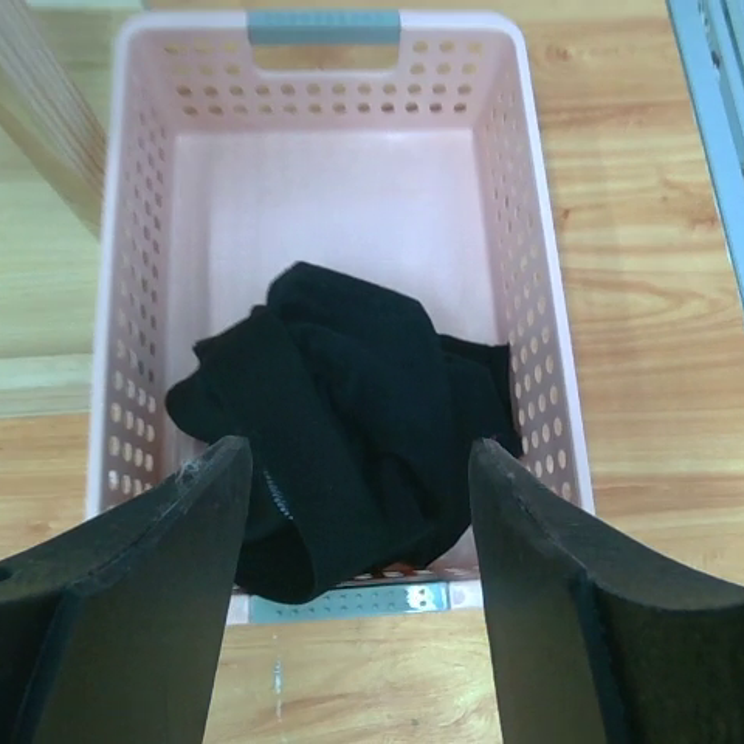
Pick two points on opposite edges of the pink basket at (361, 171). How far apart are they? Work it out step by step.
Actual span: about 20.8 cm
Edges: (103, 264), (557, 261)
Apparent span = sqrt((557 - 103)^2 + (264 - 261)^2) = 454 px
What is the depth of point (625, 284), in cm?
40.6
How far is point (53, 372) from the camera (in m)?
0.312
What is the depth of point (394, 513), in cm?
27.3
